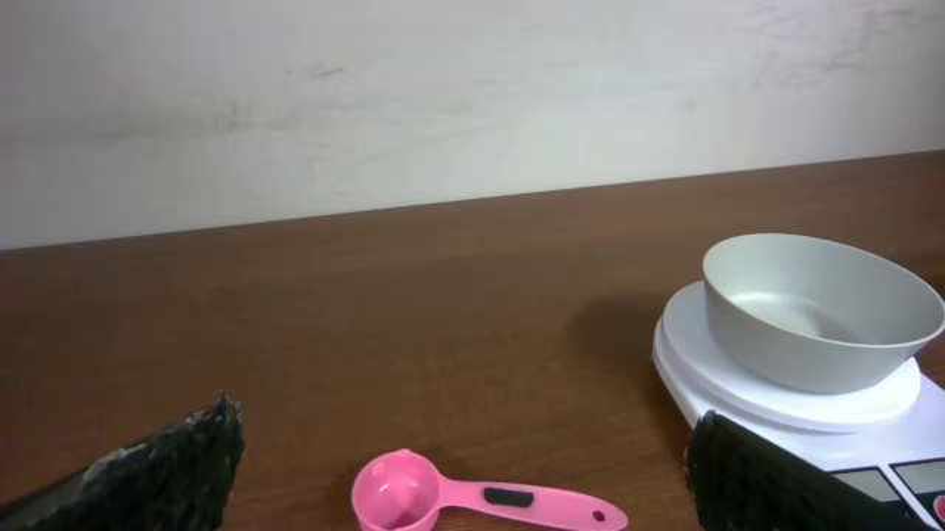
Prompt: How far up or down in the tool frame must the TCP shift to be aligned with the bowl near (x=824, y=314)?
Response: down 97 mm

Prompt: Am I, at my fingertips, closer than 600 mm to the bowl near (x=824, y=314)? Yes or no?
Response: yes

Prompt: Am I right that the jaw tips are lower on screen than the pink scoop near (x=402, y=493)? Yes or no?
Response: no

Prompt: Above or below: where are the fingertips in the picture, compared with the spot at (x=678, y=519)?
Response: above

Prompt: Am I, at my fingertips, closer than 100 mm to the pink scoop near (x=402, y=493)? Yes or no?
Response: no

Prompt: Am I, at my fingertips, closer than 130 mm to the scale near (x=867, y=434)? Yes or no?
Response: no

